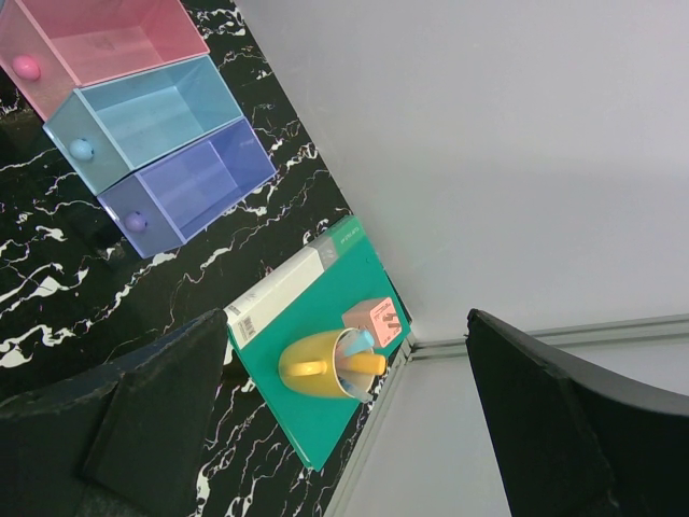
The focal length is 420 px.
Locate a blue translucent bin with one point. (156, 113)
